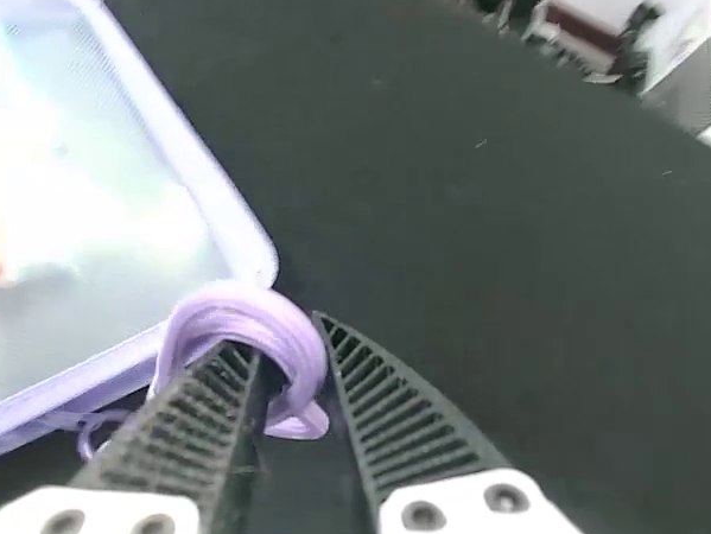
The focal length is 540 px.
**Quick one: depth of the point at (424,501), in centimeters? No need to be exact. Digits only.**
8

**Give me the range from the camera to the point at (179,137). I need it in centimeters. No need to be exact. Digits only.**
28

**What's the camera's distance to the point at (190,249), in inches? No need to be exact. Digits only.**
10

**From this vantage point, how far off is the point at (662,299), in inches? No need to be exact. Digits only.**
12

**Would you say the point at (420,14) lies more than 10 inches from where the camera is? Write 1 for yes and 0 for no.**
1

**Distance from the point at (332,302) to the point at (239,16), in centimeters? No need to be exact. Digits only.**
20

